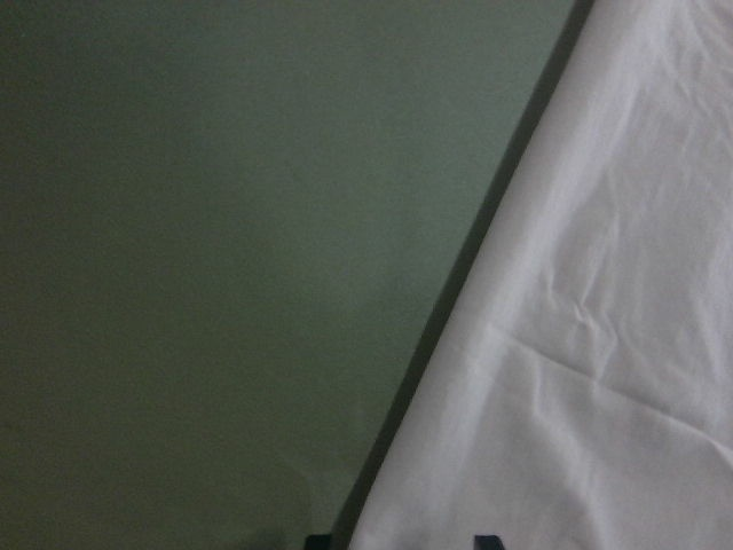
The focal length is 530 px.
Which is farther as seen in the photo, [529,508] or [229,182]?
[529,508]

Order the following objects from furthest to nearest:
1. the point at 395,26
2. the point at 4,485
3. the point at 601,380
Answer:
the point at 601,380, the point at 395,26, the point at 4,485

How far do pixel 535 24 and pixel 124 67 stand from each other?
0.446 feet

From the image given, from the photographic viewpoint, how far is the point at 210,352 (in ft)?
0.519

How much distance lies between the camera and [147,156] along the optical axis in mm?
157

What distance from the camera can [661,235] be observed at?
0.202 meters

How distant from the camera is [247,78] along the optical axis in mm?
164

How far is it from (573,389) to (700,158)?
0.103m

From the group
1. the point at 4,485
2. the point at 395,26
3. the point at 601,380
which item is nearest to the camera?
the point at 4,485

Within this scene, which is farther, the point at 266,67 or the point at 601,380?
the point at 601,380

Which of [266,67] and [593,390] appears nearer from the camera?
[266,67]

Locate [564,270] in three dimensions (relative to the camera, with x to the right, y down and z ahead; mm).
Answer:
(69, -3, 188)

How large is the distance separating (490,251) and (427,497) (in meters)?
0.083

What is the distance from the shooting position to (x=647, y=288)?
20.0cm

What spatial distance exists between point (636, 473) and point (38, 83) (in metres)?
0.236

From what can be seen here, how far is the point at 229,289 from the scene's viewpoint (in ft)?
0.525

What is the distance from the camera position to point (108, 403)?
0.153 meters

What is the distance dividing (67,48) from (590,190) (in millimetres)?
175

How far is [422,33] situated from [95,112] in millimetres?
104

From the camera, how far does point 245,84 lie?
0.538 feet

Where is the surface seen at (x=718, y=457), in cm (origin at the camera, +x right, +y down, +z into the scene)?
(13.4, 6.9, 20.2)

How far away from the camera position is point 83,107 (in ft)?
0.504

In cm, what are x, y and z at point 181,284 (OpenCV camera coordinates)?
(-5.5, 0.2, 15.7)
